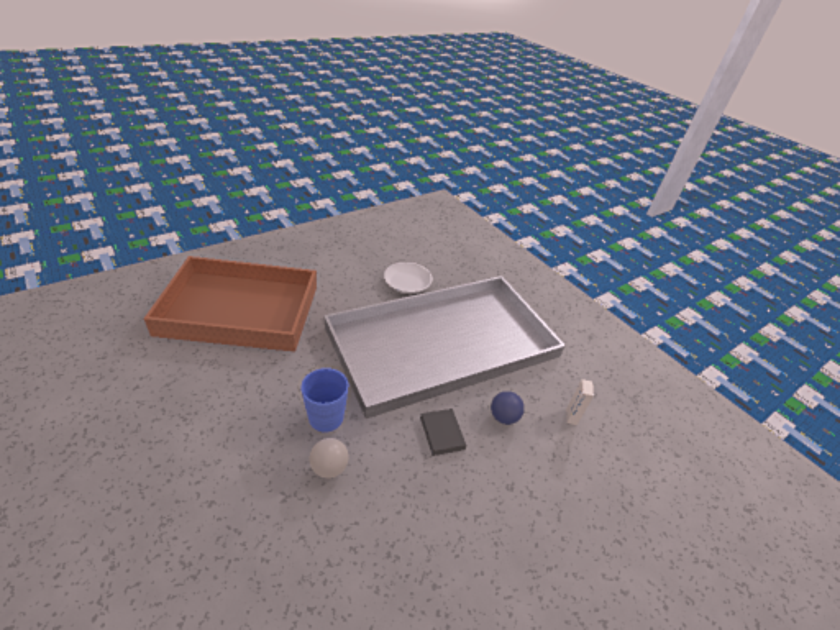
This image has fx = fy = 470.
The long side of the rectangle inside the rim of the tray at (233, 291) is 179 mm.
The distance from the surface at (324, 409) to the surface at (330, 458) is 53 mm.
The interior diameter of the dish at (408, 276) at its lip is 72 mm.
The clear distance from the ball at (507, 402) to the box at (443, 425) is 43 mm.
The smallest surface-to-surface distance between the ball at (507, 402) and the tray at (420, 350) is 38 mm.
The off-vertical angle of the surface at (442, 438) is 90 deg.
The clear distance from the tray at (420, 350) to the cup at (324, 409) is 20 mm.
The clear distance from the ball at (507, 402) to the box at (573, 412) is 59 mm.
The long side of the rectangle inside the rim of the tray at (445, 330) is 285 mm.
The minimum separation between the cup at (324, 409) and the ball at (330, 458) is 23 mm.
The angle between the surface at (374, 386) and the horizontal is 0 deg.
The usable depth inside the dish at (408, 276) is 12 mm.
